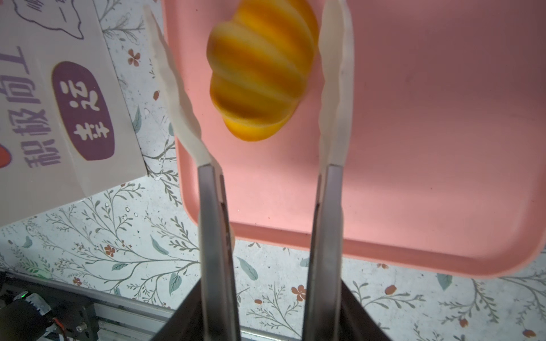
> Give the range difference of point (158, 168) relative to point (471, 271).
approximately 5.6 cm
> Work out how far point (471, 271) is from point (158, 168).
approximately 27.4 cm
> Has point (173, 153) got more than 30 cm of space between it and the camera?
no
